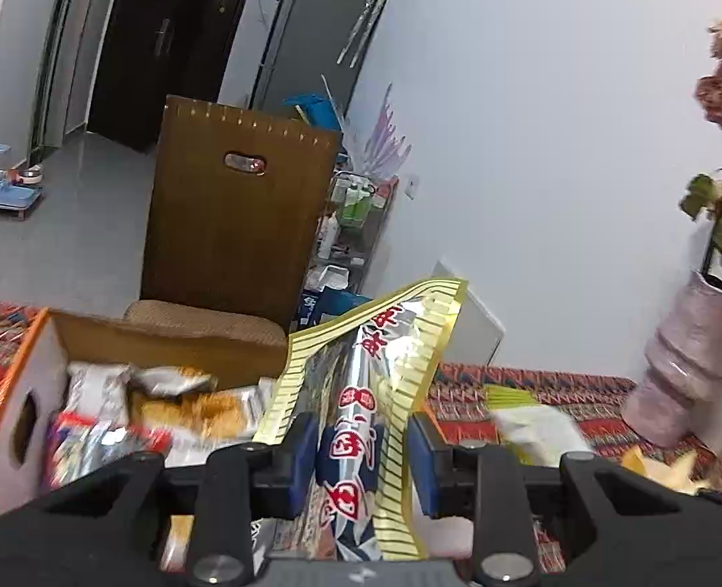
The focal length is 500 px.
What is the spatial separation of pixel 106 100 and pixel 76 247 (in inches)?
92.92

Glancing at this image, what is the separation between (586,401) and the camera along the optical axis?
2.153 ft

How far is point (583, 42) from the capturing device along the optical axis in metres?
1.032

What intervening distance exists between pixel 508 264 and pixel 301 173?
0.580m

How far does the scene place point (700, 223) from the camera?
0.715 meters

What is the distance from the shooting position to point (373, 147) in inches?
90.84

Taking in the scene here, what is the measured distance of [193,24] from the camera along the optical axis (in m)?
3.754

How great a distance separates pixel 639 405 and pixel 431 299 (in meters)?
0.591

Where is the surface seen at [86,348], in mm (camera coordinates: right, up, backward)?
(-241, -47, -387)

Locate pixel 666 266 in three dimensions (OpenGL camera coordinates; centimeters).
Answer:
(55.7, 5.1, -78.2)

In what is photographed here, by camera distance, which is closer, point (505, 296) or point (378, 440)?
point (378, 440)

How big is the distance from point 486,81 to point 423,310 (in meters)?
1.490

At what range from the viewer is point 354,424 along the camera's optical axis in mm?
145

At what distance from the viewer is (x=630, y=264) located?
869 millimetres

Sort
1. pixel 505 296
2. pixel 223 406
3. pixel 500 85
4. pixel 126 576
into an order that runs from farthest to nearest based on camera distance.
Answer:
pixel 500 85 > pixel 505 296 > pixel 223 406 > pixel 126 576

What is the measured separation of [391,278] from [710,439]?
1.391 meters

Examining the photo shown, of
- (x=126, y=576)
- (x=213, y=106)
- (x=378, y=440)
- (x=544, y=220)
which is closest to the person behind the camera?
(x=126, y=576)

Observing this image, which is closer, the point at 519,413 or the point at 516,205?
the point at 519,413

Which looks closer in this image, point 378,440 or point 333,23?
point 378,440

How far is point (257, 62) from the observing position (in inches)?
162.08

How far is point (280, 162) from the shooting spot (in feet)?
3.467

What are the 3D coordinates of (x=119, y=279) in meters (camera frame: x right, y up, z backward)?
(-1.062, 0.065, -2.003)

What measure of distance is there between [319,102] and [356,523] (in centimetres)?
257.8
